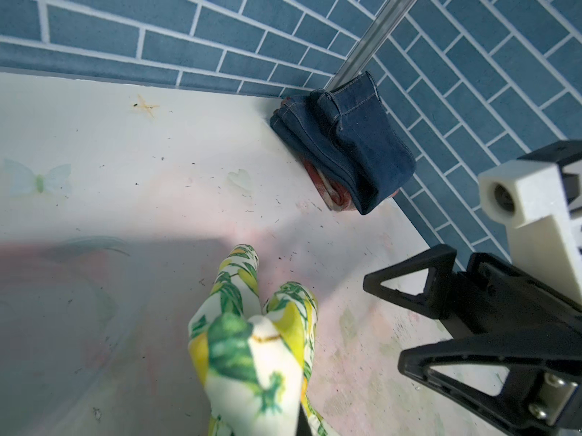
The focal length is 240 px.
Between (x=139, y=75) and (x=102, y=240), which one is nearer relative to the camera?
(x=102, y=240)

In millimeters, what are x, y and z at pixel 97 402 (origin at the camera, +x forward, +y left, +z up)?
(134, 121, -108)

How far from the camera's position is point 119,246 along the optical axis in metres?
0.188

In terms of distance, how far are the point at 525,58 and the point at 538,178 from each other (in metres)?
0.512

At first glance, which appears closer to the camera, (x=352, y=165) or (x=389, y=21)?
(x=352, y=165)

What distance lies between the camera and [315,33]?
0.481 m

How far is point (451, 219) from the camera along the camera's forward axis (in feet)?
1.994

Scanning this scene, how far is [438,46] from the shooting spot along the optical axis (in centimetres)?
55.4

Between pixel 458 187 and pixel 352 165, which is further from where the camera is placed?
pixel 458 187

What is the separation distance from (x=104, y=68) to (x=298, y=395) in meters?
0.383

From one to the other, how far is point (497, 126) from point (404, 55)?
9.18 inches

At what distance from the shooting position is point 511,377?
5.15 inches

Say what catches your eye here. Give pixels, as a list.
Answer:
- cloth [249, 340]

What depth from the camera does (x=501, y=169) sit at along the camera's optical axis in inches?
6.17

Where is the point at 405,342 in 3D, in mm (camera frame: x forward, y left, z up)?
(350, -160, -166)

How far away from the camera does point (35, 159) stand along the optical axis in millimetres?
185

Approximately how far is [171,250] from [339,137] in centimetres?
30.4

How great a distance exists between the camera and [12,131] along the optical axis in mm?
186
